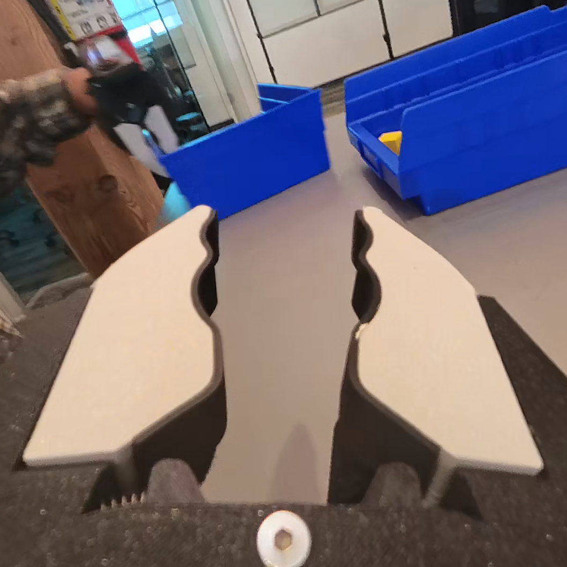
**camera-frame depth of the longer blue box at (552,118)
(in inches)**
Approximately 13.2 inches.

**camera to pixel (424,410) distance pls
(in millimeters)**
Approximately 70 millimeters.

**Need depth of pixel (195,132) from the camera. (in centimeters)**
Approximately 286.8 centimeters.

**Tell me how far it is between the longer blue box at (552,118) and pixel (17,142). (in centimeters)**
Approximately 59.4 centimeters.

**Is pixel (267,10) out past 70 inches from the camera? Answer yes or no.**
Yes.

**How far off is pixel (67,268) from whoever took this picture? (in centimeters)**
Approximately 275.0 centimeters.

